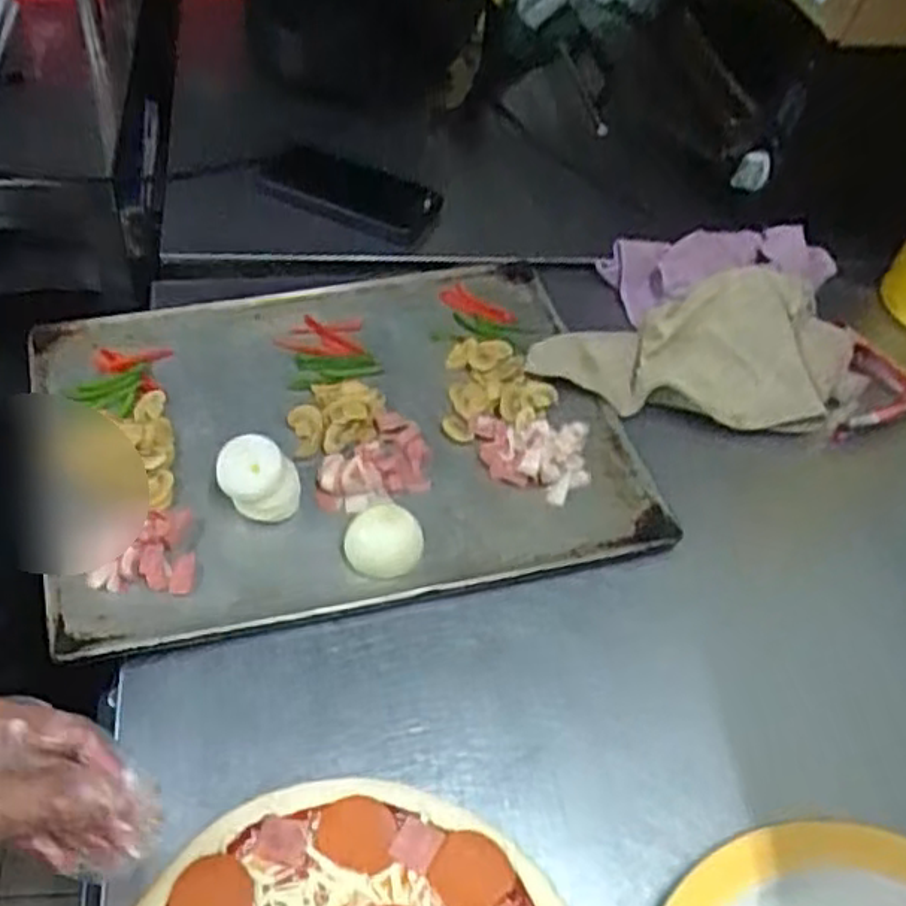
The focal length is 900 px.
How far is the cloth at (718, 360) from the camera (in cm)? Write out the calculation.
Edge pixels: (525, 366), (868, 381)
True span ≈ 27.1 cm
Span in pixels = √((868 - 525)² + (381 - 366)²) = 343 px
Distance = focal length · true span / span in pixels = 900 · 27.1 / 343 = 71.1 cm
